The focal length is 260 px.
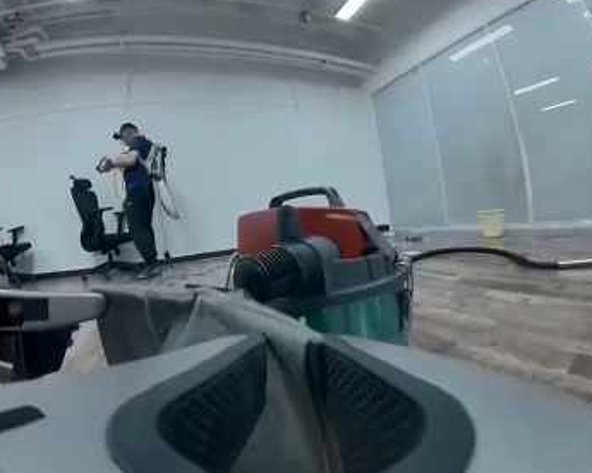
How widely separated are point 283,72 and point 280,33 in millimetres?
652

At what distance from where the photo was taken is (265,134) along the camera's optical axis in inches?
144.18

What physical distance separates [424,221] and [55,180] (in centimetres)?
522.4

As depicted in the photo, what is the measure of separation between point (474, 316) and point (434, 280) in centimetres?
52.3

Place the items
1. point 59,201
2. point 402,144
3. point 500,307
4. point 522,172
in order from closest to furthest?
point 500,307 → point 522,172 → point 59,201 → point 402,144

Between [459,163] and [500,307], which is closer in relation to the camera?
[500,307]

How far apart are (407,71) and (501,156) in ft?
6.459

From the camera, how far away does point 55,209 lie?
8.461ft

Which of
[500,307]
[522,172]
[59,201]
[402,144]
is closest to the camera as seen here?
[500,307]

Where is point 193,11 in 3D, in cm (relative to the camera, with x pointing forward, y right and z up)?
(265.1, -140.2, 307.1)

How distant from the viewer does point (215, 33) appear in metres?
3.058

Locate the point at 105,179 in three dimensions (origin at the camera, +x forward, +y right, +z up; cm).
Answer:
(283.2, -246.4, 71.2)

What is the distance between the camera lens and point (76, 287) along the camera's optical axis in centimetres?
235.6

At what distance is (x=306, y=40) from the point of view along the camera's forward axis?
11.851ft

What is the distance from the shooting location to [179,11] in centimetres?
257.9

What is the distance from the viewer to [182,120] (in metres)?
3.191

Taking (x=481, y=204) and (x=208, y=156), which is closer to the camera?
(x=481, y=204)

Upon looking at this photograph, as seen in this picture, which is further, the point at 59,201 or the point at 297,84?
the point at 297,84

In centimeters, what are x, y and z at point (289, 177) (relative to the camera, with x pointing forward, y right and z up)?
(382.5, -10.2, 89.2)

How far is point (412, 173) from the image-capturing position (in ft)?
12.327

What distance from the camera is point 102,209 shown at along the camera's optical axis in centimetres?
235.5

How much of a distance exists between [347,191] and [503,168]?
7.632ft

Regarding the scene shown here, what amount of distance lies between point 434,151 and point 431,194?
2.031 ft
